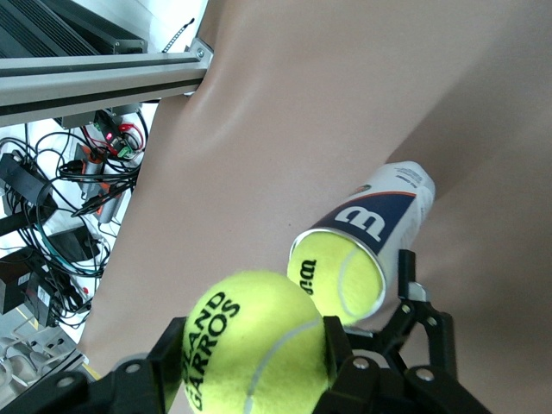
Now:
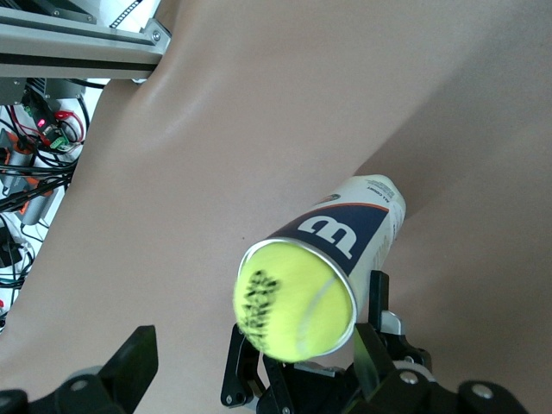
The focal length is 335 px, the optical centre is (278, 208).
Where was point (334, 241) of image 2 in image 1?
[365, 227]
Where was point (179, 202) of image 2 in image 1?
[231, 196]
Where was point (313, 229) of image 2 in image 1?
[347, 219]
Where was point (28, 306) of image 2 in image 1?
[108, 292]
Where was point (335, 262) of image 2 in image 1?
[366, 245]
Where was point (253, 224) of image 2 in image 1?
[297, 212]
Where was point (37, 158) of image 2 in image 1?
[107, 166]
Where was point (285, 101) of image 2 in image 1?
[318, 101]
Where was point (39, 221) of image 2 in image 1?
[112, 219]
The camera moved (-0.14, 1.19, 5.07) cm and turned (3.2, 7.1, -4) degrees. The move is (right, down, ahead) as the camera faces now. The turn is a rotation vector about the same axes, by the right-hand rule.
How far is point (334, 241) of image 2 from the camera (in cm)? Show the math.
Same point in image 1: (365, 227)
Lens distortion: small
Corrected for the turn = (365, 227) rotated by (-3.2, -7.1, 4) degrees = (320, 250)
Disparity in x = 320 - 334 = -14 px
Pixels from centre = 320 - 278 = 42 px
Depth = (focal length * move right - pixels from centre * move ahead) / disparity = (335 * (-0.14) - 42 * 5.07) / (-14) = (-46.9 - 212.94) / (-14) = -259.84 / (-14) = 18.6 cm
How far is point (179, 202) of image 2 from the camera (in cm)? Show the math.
Same point in image 1: (231, 196)
Lens distortion: small
Corrected for the turn = (231, 196) rotated by (-3.2, -7.1, 4) degrees = (188, 210)
Disparity in x = 188 - 179 = 9 px, too small to triangulate
Estimated depth ≈ 46.5 cm
